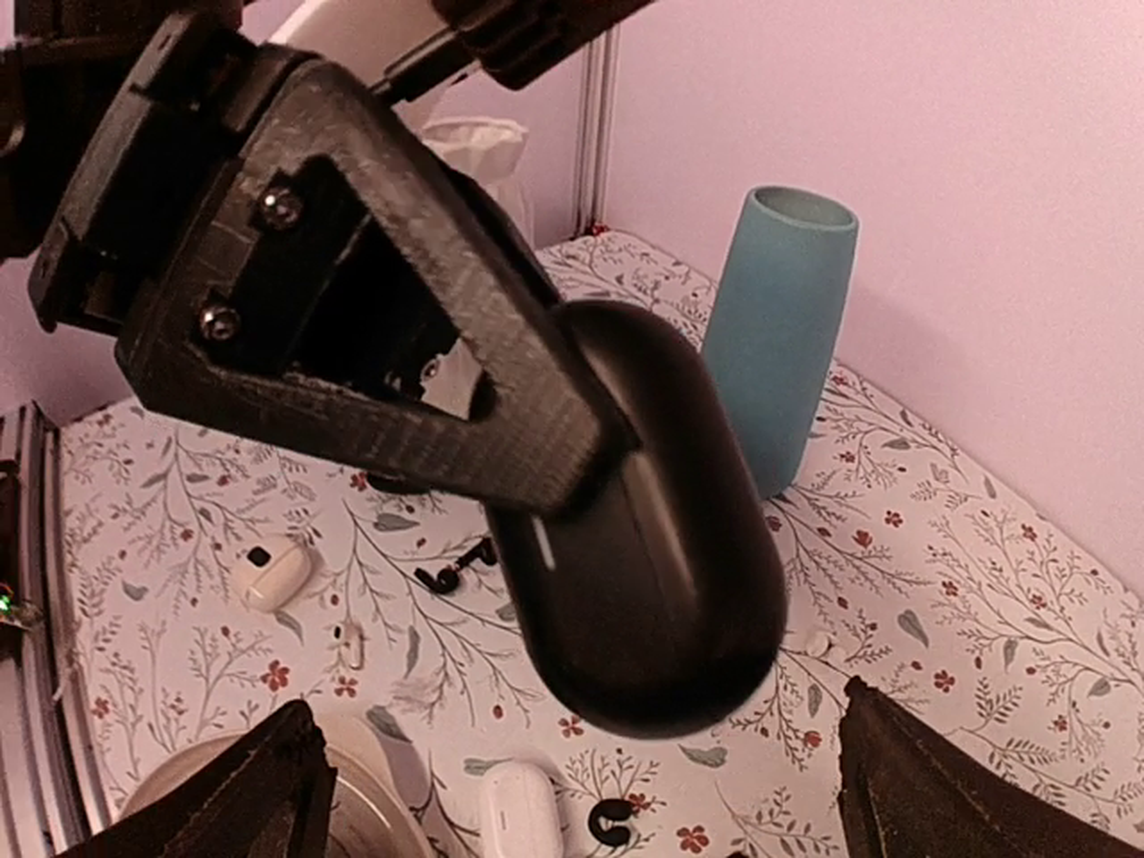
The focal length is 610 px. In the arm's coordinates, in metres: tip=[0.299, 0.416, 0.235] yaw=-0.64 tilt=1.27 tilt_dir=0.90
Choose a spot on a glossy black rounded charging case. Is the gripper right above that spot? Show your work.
Glossy black rounded charging case: pixel (649, 594)
Spot straight below the gripper: (583, 737)
Gap right in the picture ≈ 0.005 m
Gap up in the picture ≈ 0.006 m
Picture right, in the arm's axes = (cos(yaw), sin(yaw)) = (cos(-0.64), sin(-0.64)) = (0.802, -0.597)
Picture up, in the arm's axes = (-sin(yaw), cos(yaw)) = (0.597, 0.802)
Move = gap right · picture right + gap up · picture up = 0.005 · (0.802, -0.597) + 0.006 · (0.597, 0.802) = (0.008, 0.002) m
Goal = tip + move = (0.299, 0.416) + (0.008, 0.002) = (0.307, 0.418) m
Distance to move = √(0.008² + 0.002²) = 0.008 m
Lined up (within 0.02 m)? 0.008 < 0.02, so yes
